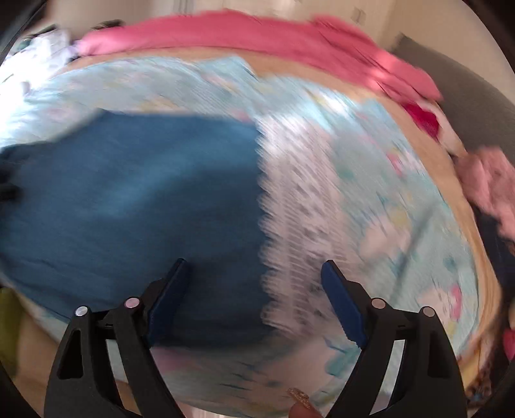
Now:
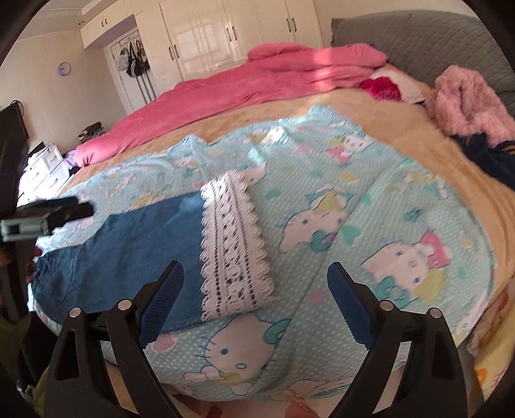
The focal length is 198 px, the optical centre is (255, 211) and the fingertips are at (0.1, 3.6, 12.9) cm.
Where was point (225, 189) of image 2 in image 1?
[301, 137]
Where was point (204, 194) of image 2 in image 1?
[260, 128]
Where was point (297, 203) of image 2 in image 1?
[372, 200]
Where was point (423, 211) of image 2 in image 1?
[455, 263]
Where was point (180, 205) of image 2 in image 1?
[221, 130]
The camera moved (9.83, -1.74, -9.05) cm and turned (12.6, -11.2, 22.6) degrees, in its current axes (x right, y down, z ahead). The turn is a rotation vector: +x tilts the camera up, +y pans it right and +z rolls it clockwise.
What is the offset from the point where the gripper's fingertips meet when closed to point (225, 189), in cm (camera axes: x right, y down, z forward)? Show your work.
Match in image 1: (301, 137)
Lens distortion: small
Without the rotation = (301, 137) rotated by (-12.6, 11.2, -22.6) degrees = (315, 161)
Disparity in x = 315 - 225 = 90 px
Pixels from centre = 315 - 255 = 60 px
Depth = (focal length · move right - pixels from centre · move ahead) / disparity = (198 · 9.83 - 60 · (-9.05)) / 90 = (1946.34 - (-543)) / 90 = 2489.34 / 90 = 27.7 cm
Right of the camera = (x - centre x) · depth / focal length = (225 - 255) · 27.7 / 198 = -4.2 cm
Down from the camera = (y - centre y) · depth / focal length = (189 - 211) · 27.7 / 198 = -3.1 cm
Offset = (right, down, depth) - fingertips = (-4.2, -3.1, 27.7) - (0.1, 3.6, 12.9) = (-4.3, -6.7, 14.8) cm
If I closed now, would that point be between the fingertips? no
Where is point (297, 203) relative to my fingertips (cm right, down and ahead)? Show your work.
Match in image 1: (372, 200)
Lens distortion: too large to triangulate
Depth by eye ≈ 25.3 cm
Right of the camera = (x - centre x) · depth / focal length = (297 - 255) · 25.3 / 198 = 5.4 cm
Down from the camera = (y - centre y) · depth / focal length = (203 - 211) · 25.3 / 198 = -1.0 cm
Offset = (right, down, depth) - fingertips = (5.4, -1.0, 25.3) - (0.1, 3.6, 12.9) = (5.3, -4.6, 12.4) cm
If I closed now, would that point be between the fingertips? no
